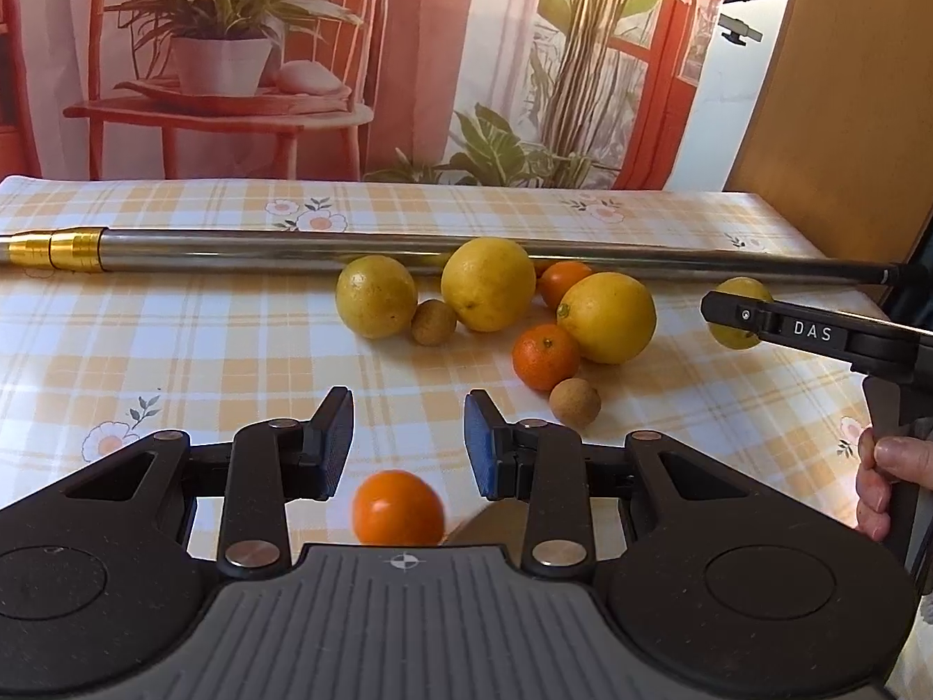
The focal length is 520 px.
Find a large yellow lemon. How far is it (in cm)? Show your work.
Pixel: (490, 275)
Edge pixels: (460, 247), (519, 318)
Size in the image = sqrt((519 - 460)**2 + (318 - 247)**2) = 92 px
True size ~ 5.4 cm
Distance from the camera = focal length * true size / size in the image = 520 * 5.4 / 92 = 30.5 cm
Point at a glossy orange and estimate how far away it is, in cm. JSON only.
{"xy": [560, 275], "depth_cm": 33.3}
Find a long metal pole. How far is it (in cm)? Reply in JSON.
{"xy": [84, 247], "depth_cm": 29.6}
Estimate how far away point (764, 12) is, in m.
0.722
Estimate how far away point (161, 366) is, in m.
0.261
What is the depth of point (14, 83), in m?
0.583
